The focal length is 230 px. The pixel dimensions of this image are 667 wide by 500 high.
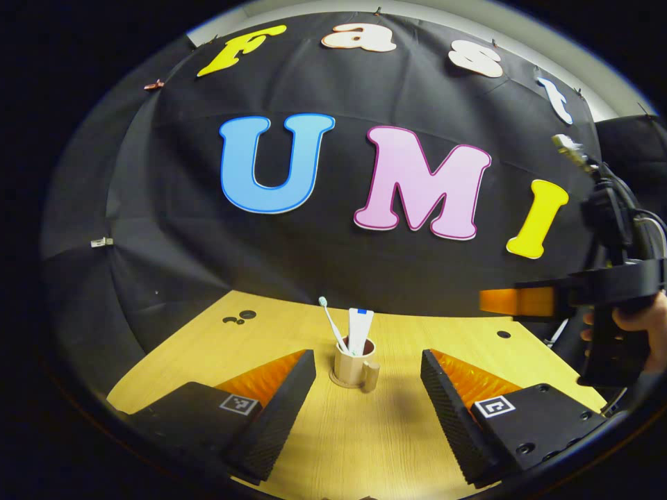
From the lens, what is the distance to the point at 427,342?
21.34 inches

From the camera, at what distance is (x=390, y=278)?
64.5cm

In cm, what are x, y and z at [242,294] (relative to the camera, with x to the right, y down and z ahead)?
(-32.6, 17.5, 73.0)

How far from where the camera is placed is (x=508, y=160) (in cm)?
46.0

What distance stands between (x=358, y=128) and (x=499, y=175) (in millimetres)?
432

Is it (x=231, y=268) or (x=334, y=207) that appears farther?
(x=231, y=268)

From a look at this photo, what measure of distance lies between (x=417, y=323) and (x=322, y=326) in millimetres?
309

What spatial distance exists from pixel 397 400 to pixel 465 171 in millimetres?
662

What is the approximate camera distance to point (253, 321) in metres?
0.59

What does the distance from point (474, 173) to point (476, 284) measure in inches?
15.82

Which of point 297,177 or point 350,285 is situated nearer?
point 297,177

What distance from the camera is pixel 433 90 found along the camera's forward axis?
1.407 ft

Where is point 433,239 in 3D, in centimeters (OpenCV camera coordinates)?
(28.0, -3.6, 57.7)

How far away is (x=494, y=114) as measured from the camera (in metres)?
0.41

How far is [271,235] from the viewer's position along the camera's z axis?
2.004 ft

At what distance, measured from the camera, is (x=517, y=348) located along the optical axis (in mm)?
446

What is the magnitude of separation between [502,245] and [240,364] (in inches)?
32.34

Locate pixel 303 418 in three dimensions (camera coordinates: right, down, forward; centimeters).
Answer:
(-7.2, 33.6, 28.6)

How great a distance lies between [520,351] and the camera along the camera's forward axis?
1.402 ft

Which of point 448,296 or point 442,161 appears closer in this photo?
point 442,161

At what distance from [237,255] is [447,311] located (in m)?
0.71
